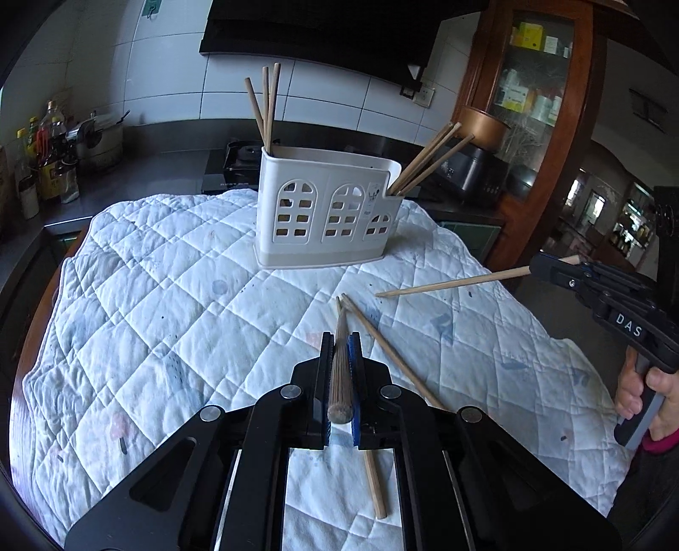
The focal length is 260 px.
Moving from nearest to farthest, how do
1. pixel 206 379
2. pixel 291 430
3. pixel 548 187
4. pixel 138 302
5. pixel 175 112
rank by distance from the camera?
pixel 291 430 < pixel 206 379 < pixel 138 302 < pixel 175 112 < pixel 548 187

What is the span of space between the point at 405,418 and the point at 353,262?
0.32m

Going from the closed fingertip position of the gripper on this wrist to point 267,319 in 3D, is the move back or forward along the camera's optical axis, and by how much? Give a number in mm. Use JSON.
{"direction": "forward", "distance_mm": 132}

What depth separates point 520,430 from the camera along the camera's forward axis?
20.2 cm

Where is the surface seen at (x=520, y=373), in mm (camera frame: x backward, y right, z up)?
(-270, 236, -132)

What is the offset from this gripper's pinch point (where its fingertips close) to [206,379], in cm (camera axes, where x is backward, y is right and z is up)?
(-6.1, -11.8, -5.7)

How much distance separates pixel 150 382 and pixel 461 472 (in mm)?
237

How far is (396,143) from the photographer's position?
3.661ft

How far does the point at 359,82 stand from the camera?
34.62 inches

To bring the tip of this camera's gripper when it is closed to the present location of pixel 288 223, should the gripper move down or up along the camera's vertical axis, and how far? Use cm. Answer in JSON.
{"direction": "up", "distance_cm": 9.5}

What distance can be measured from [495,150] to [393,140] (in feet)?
1.56

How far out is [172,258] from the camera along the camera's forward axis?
0.30 meters

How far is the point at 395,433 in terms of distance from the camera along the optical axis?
6.4 cm

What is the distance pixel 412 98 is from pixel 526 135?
0.56 metres

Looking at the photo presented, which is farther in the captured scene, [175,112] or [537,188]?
[537,188]

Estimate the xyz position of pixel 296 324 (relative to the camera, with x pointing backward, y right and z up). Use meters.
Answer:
(-0.268, -0.048, -0.053)

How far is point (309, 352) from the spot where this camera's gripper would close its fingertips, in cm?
12.4

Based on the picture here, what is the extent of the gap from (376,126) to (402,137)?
16.4 cm

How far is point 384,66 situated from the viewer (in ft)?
2.63

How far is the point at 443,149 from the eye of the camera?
3.039 feet

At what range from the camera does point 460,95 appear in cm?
103.7

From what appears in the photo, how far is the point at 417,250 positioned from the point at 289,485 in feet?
1.35

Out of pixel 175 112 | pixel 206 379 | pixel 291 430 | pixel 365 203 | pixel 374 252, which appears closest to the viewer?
pixel 291 430

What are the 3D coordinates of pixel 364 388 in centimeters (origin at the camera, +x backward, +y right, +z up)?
(-8.1, 0.7, -3.8)

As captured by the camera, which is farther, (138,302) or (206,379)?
(138,302)

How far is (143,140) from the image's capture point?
0.66 m

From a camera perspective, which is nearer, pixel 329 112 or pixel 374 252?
pixel 374 252
